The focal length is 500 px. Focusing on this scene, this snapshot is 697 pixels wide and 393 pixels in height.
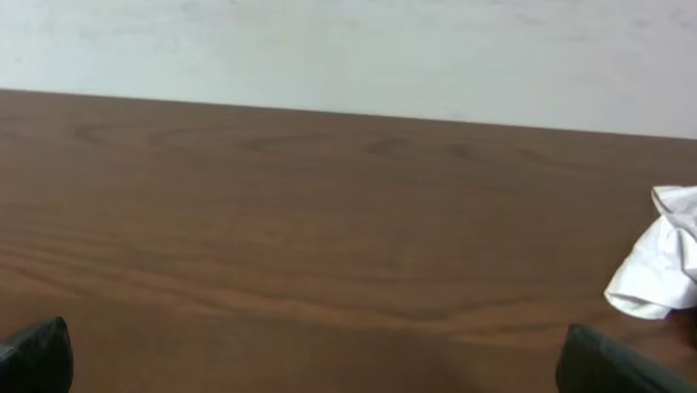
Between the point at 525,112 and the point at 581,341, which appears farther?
the point at 525,112

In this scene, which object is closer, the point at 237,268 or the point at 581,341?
the point at 581,341

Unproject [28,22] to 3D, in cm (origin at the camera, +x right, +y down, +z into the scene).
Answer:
(-39.4, -21.5, 57.5)

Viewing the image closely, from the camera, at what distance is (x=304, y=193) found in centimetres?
45.3

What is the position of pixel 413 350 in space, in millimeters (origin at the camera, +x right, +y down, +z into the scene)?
(39, 94, 310)

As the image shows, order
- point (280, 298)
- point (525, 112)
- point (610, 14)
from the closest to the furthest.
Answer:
point (280, 298), point (610, 14), point (525, 112)

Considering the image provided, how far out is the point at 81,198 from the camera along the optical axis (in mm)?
422

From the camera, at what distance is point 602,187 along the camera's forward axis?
0.49 meters

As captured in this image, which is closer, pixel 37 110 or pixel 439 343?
pixel 439 343

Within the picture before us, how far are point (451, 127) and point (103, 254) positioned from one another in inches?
15.81

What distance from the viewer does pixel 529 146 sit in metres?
0.56

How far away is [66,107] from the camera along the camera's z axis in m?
0.58

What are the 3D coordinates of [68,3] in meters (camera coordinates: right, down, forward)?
(-0.336, -0.231, 0.562)

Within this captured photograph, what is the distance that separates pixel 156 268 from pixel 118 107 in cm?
31.7

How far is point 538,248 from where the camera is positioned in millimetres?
406

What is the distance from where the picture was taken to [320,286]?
1.151 ft

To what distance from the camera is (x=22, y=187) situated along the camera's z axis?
1.409 feet

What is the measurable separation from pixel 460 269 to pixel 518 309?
5.0 cm

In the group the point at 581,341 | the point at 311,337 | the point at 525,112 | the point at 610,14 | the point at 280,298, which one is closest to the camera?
the point at 581,341

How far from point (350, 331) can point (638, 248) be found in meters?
0.22

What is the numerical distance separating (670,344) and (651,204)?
0.18 metres

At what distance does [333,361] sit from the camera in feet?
0.98

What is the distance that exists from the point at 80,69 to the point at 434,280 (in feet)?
1.70
